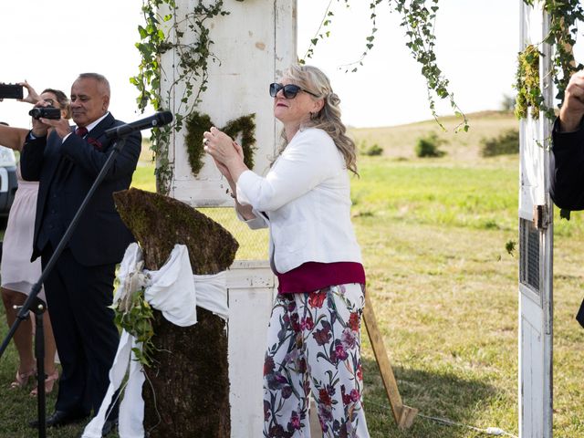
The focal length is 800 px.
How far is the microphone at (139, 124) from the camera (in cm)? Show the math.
Opposite edges: (107, 136), (172, 115)
Real size across the line of sight ≈ 28.1 cm
Size in pixels = sqrt((172 - 107)^2 + (136 - 115)^2) = 68 px
Depth = focal length * real size / size in pixels = 800 * 28.1 / 68 = 330.6 cm
